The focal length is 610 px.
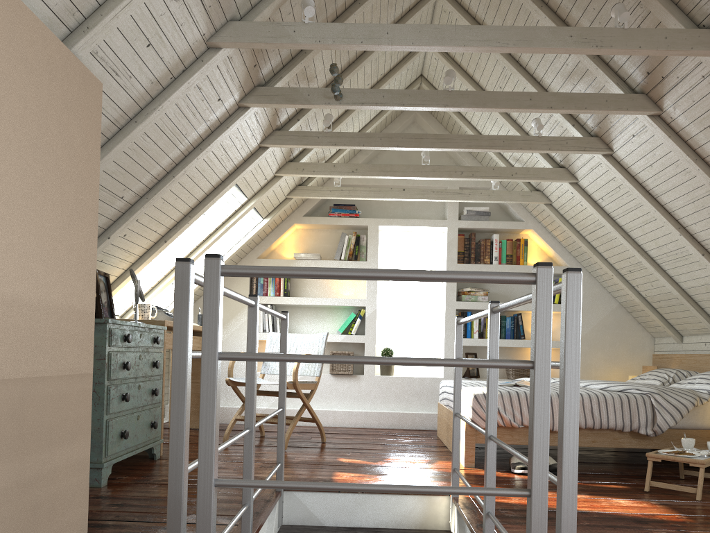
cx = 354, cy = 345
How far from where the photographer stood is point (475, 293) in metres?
5.37

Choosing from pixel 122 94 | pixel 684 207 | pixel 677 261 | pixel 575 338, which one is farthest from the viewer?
pixel 677 261

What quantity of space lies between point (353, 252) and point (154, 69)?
10.5 feet

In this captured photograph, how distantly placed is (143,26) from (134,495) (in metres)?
1.84

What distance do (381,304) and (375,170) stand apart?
61.9 inches

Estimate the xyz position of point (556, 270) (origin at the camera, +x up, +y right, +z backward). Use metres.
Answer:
(0.66, 1.76, -5.34)

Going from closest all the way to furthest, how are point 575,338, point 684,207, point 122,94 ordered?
point 575,338 < point 122,94 < point 684,207

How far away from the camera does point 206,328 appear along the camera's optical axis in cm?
119

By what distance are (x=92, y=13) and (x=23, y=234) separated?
2.58 ft

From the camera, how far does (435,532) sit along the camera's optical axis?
2844mm

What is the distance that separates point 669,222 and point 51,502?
3.55m

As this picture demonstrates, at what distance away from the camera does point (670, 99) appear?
114 inches

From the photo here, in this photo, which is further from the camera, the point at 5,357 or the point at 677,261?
the point at 677,261

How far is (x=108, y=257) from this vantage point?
11.1ft

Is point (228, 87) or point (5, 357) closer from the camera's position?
point (5, 357)

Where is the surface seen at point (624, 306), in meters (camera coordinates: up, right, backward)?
(0.34, 2.34, -5.29)

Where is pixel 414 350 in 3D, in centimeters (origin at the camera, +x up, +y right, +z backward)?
(-4, 56, -571)

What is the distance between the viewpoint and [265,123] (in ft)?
11.4

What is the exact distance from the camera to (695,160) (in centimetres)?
306

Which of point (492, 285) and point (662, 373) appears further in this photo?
point (492, 285)

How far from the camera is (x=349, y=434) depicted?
4.85 meters

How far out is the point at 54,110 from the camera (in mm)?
1791

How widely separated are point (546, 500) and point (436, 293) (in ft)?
14.8
